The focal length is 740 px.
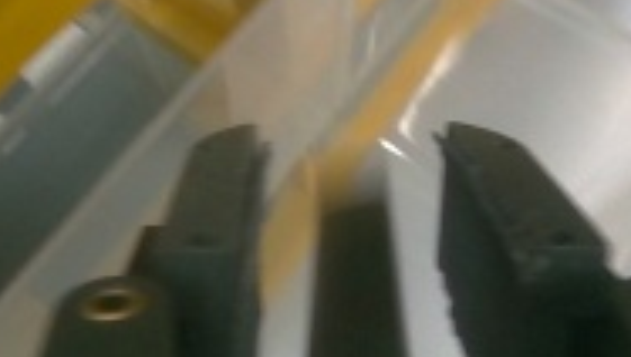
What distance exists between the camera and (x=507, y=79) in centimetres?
32.6

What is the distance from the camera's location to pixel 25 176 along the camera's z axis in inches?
12.25

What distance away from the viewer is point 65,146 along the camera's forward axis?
0.316 m

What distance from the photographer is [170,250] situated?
7.6cm

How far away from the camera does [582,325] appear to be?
7.9 cm

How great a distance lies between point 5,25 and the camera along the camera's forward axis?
0.101 meters

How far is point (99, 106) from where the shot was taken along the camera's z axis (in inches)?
12.64

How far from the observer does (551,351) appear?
0.080 metres
